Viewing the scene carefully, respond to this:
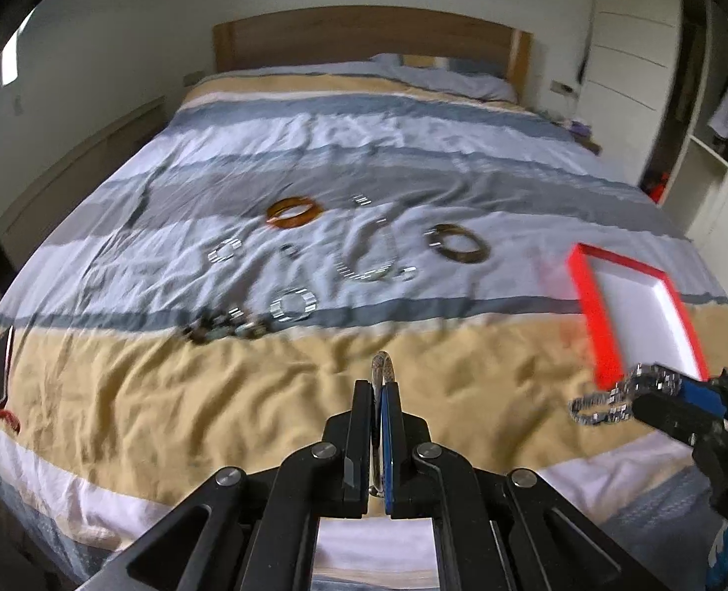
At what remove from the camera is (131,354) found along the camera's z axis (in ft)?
0.817

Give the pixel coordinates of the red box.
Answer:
(637, 311)

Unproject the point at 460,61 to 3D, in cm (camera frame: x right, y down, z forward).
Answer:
(51.9, -132.5, 128.1)

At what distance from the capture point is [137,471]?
0.580 ft

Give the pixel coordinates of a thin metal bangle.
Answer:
[383, 365]

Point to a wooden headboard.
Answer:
(369, 33)

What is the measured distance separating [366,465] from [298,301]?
0.804 feet

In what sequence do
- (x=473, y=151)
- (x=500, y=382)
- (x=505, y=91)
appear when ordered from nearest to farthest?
(x=500, y=382) < (x=473, y=151) < (x=505, y=91)

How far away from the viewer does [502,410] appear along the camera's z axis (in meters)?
0.213

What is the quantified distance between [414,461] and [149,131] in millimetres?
2168

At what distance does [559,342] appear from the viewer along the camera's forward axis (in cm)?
27.3

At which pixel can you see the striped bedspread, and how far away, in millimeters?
[220,395], 229 millimeters

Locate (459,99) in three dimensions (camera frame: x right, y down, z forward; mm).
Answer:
(413, -882, 1116)

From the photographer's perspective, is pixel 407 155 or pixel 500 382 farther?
pixel 407 155

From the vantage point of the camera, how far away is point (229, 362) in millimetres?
250

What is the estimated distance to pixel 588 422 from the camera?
0.693ft

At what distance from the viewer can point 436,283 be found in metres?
0.323

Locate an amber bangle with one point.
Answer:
(295, 213)

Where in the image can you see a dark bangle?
(459, 244)

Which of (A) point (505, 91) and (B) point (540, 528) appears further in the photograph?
(A) point (505, 91)

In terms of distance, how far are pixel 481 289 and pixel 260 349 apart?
0.238 m

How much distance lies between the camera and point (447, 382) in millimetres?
239

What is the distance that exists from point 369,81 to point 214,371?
1.361 meters
